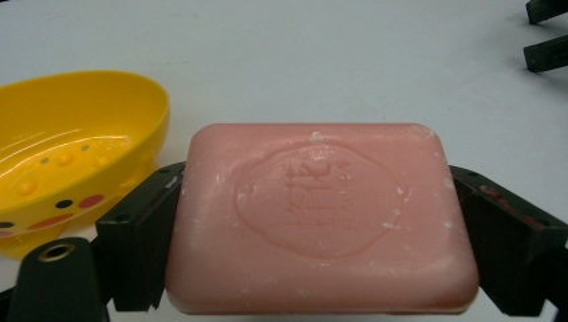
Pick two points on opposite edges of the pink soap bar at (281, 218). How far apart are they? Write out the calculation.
Real size ≈ 7.2 cm
Edges: (176, 218), (461, 218)
Size in pixels = 461 − 176 = 285 px
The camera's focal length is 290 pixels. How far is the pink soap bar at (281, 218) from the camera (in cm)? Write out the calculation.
Depth = focal length × real size ÷ size in pixels = 290 × 7.2 ÷ 285 = 7.3 cm
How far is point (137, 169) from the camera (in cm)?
13.1
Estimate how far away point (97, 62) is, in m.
0.239
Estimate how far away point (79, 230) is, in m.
0.159
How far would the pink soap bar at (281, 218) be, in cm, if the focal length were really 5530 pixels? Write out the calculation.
Depth = focal length × real size ÷ size in pixels = 5530 × 7.2 ÷ 285 = 139.7 cm
